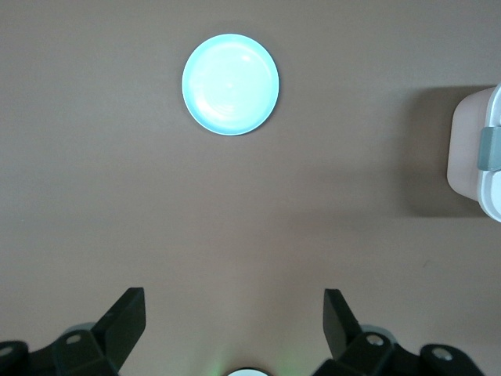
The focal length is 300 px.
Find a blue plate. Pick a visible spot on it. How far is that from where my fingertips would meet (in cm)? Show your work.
Where the fingertips would meet: pixel (233, 306), depth ~ 16.4 cm
Blue plate: pixel (230, 74), depth ~ 58.3 cm
Forward = object depth - fingertip depth = 58.3 - 16.4 = 41.9 cm
Right of the fingertips ~ -3.3 cm
Down from the fingertips ~ -28.7 cm
Distance = sqrt(forward**2 + right**2 + down**2) = sqrt(41.9**2 + (-3.3)**2 + (-28.7)**2) = 50.9 cm
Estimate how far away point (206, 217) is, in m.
0.643
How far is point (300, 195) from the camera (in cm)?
62.7
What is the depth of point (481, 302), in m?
0.654
